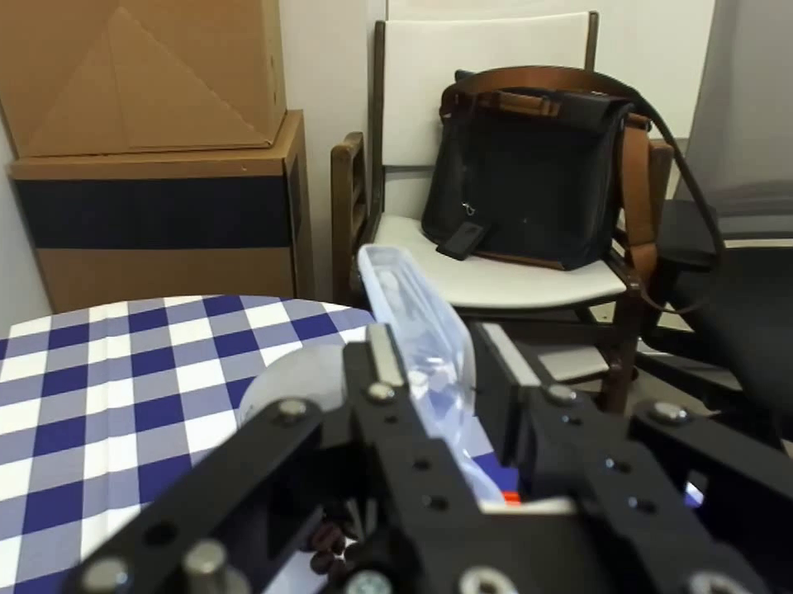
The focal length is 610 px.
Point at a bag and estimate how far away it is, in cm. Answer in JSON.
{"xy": [541, 170], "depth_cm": 113.9}
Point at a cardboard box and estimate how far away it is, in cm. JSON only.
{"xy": [130, 75], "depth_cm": 108.5}
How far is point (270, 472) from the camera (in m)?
0.103
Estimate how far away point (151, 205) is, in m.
1.197
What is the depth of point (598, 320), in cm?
116.0
